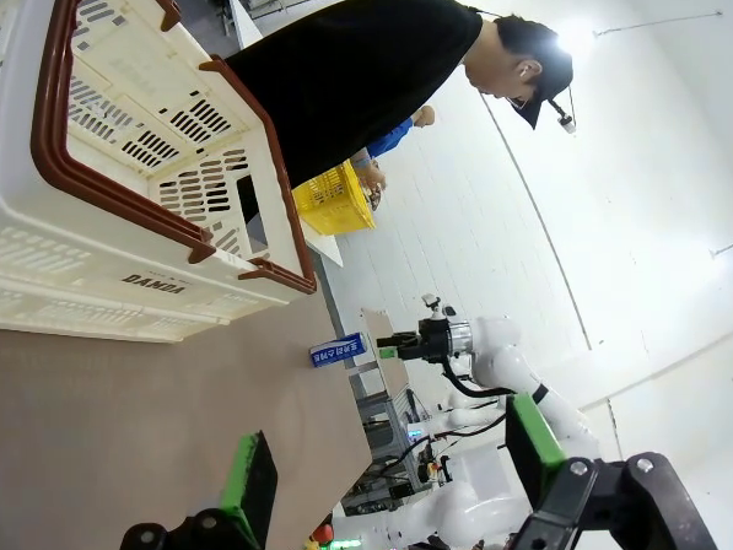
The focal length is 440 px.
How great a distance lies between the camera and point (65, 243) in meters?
0.20

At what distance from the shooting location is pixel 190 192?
56.3 centimetres

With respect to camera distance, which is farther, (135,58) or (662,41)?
(662,41)

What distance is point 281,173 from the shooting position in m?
0.54

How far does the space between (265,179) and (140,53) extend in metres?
0.22

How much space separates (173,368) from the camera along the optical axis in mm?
503

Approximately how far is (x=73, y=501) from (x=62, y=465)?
3.2cm

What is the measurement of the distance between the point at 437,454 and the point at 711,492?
2.88m

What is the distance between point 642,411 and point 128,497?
4892mm

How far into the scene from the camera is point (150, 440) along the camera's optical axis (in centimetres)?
41.5

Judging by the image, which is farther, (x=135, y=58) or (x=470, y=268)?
(x=470, y=268)

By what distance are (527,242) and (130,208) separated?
4.84m

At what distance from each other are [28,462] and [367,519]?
957 millimetres

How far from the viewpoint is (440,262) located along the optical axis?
4942 mm

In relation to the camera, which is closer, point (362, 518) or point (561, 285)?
point (362, 518)

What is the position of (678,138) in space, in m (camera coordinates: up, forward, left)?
(1.612, 4.045, -3.569)

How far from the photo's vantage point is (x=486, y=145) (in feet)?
16.14

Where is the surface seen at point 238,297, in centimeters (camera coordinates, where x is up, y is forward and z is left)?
(-2.1, 41.7, 12.4)

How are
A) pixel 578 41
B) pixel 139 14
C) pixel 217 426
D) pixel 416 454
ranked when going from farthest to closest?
1. pixel 578 41
2. pixel 416 454
3. pixel 217 426
4. pixel 139 14

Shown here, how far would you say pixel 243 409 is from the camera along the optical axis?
63.5 cm

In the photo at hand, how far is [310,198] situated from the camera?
5.508 feet

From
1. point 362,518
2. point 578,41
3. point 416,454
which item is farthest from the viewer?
point 578,41

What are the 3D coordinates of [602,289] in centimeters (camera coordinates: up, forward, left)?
(-13.0, 428.5, -252.1)
